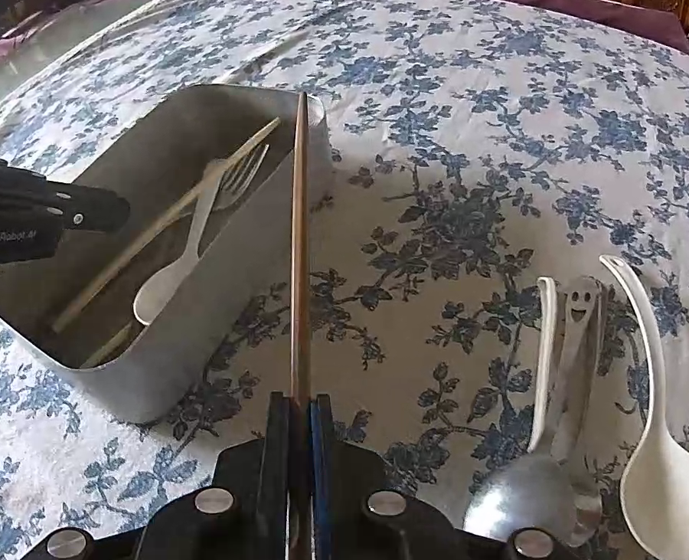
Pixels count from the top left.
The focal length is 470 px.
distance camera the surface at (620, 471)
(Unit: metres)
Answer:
0.172 m
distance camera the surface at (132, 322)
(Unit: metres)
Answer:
0.239 m
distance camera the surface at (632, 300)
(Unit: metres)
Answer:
0.208 m
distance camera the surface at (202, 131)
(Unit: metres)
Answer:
0.315 m
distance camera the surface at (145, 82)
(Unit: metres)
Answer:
0.437 m
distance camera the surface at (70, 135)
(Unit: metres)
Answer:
0.388 m
